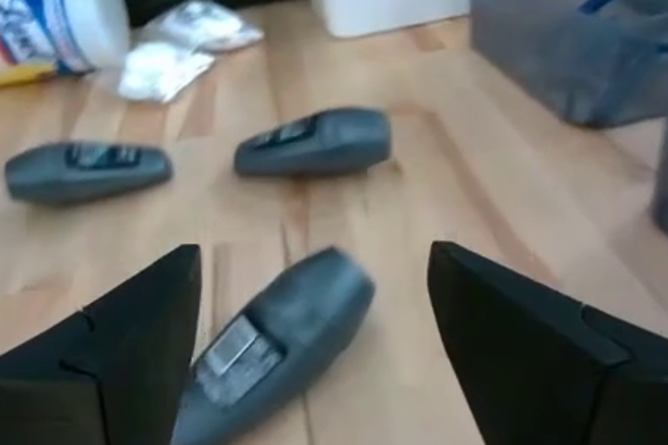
Moving sideways at a steady speed, the white packet at column 201, row 26 would exit the picture quickest by heading which way, right or left?
(1) left (2) right
1
To slide the white packet at column 201, row 26 away from the centre of the photo, which side of it should you push on, right or left?
(1) left (2) right
2
